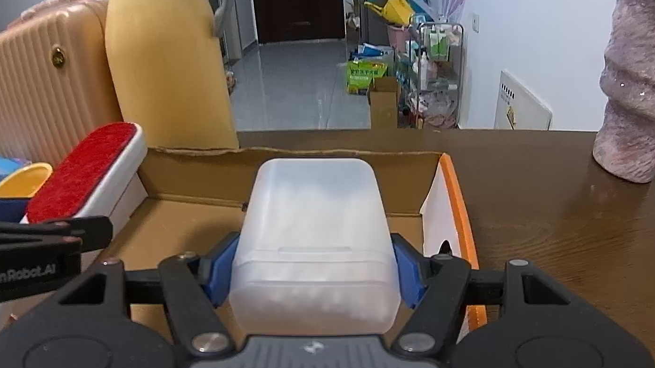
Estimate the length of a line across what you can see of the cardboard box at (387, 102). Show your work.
Physical size ≈ 16.8 cm
Edge pixels: (369, 102), (398, 103)
Apparent size = √((398 - 369)² + (103 - 102)²) = 29 px
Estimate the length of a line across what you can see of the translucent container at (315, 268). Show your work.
Physical size ≈ 5.4 cm
Edge pixels: (237, 247), (392, 247)
Apparent size = 392 - 237 = 155 px
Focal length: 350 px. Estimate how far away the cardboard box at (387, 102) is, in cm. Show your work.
Distance = focal length · physical size / apparent size = 350 · 16.8 / 29 = 202.8 cm
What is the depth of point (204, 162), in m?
0.33
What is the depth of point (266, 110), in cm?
266.0
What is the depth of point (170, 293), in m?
0.07
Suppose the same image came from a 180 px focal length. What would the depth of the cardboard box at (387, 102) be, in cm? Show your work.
Distance = focal length · physical size / apparent size = 180 · 16.8 / 29 = 104.3 cm
